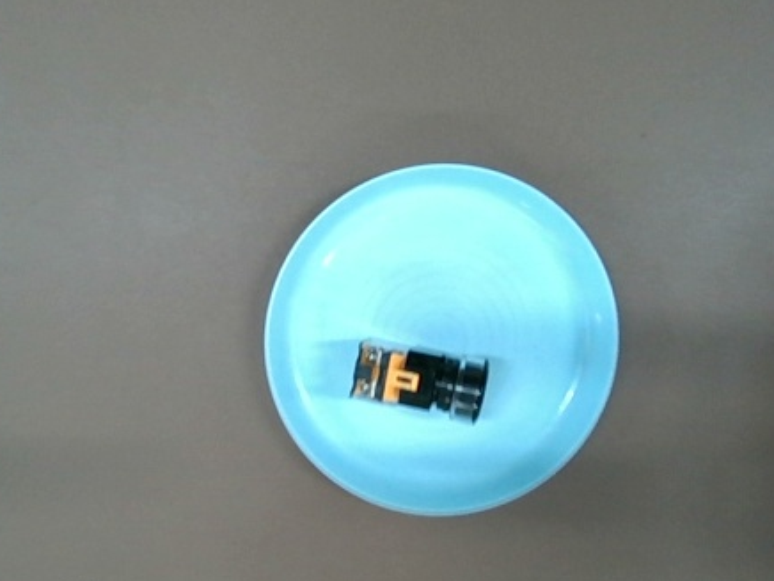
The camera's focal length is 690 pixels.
How far does the blue plate lie from the point of view of this shot?
Answer:
368 millimetres
How wide is the blue plate from the gripper's point of view?
Answer:
186 millimetres
